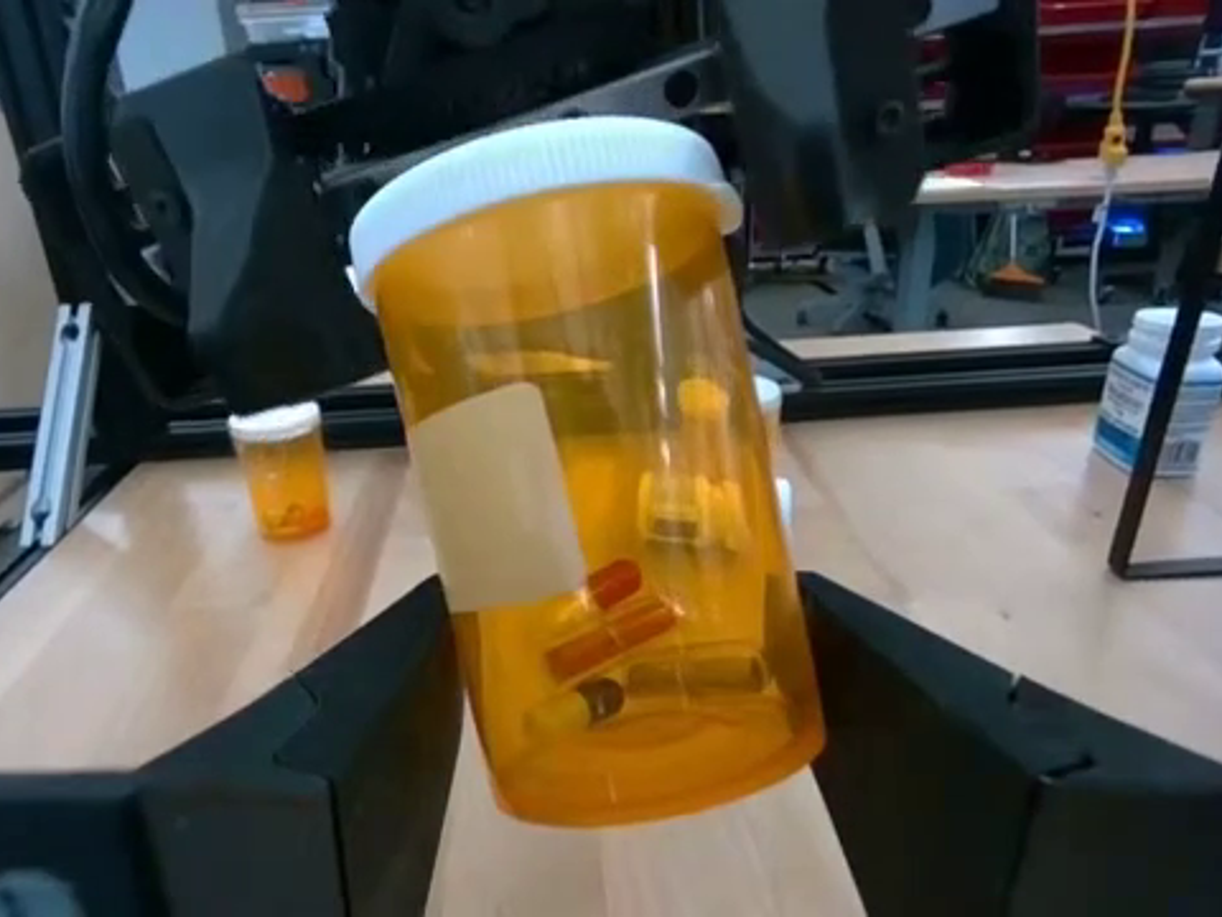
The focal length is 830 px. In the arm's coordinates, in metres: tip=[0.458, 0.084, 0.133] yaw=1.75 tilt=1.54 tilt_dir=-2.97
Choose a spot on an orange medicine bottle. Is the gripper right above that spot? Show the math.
Orange medicine bottle: at (546, 284)
Where the gripper would land: (622, 603)
Offset right in the image ≈ -0.007 m
Offset up in the image ≈ -0.011 m (measured parallel to the ground, though from here the point appears above the landing spot)
Image right, in the arm's axes = (cos(yaw), sin(yaw)) = (cos(1.75), sin(1.75)) = (-0.178, 0.984)
Image up, in the arm's axes = (-sin(yaw), cos(yaw)) = (-0.984, -0.178)
Move = offset right × image right + offset up × image up = -0.007 × (-0.178, 0.984) + (-0.011) × (-0.984, -0.178) = (0.012, -0.005) m
Goal = tip + move = (0.458, 0.084) + (0.012, -0.005) = (0.470, 0.079) m
Distance to move = √(0.012² + (-0.005)²) = 0.013 m
Lined up (within 0.02 m)? 0.013 < 0.02, so yes
